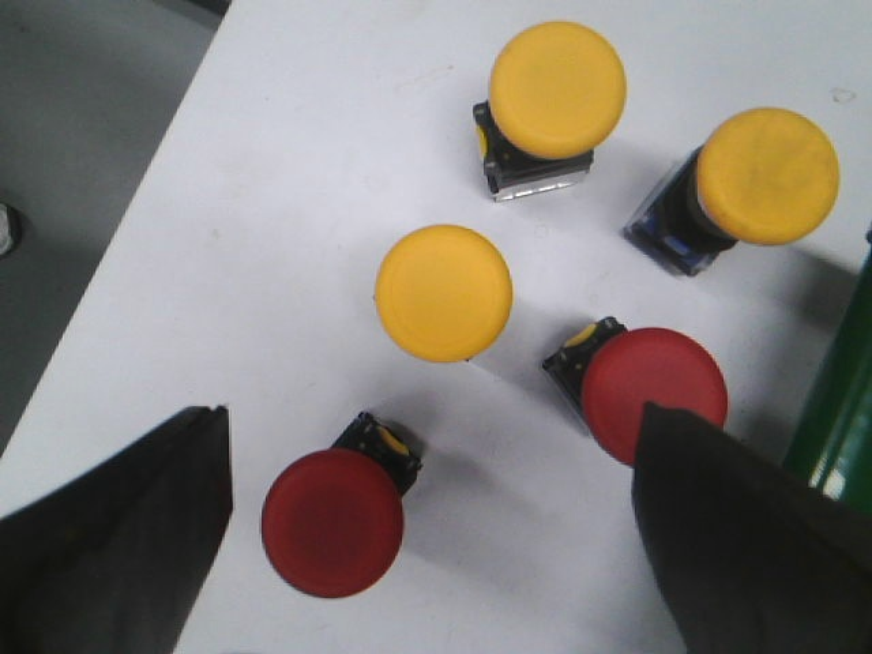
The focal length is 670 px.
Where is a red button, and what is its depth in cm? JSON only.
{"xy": [331, 523], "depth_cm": 18.1}
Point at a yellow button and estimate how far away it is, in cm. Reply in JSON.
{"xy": [443, 286], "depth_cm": 18.5}
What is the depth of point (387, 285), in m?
0.19
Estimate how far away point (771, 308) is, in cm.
25.7
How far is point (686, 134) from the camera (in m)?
0.26
